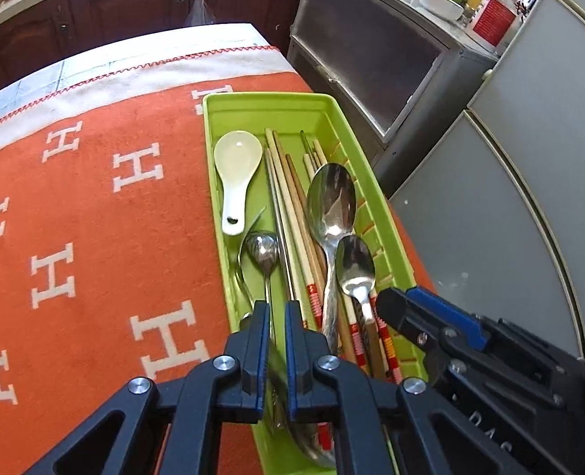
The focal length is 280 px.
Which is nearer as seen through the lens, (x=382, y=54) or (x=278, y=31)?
(x=382, y=54)

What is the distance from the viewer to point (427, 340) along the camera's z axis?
0.109m

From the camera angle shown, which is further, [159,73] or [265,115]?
[159,73]

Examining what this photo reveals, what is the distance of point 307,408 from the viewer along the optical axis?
6.5 centimetres

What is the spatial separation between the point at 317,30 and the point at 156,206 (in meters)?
0.827

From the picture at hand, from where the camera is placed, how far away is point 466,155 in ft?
1.549

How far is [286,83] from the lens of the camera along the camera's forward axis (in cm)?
30.6

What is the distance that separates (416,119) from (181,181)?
548mm

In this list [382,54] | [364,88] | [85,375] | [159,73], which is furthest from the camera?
[364,88]

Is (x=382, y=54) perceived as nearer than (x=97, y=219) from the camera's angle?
No

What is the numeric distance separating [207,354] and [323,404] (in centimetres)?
12.2

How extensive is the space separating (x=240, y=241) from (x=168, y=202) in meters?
0.070

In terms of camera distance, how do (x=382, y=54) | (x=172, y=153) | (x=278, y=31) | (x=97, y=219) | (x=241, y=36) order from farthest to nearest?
(x=278, y=31) > (x=382, y=54) > (x=241, y=36) > (x=172, y=153) > (x=97, y=219)

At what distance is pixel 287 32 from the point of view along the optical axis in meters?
0.849

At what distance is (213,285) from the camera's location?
187 millimetres

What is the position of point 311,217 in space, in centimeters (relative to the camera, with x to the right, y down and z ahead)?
(1.4, -1.5, 20.7)

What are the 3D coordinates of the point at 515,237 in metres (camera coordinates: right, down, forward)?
(0.430, 0.002, 0.408)

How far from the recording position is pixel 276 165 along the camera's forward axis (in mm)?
231

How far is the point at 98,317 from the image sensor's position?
0.155 m

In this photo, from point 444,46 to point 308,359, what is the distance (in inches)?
23.29

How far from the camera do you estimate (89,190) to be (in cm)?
19.2

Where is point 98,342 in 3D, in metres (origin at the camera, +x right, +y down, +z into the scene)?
(-0.133, 0.074, 0.148)
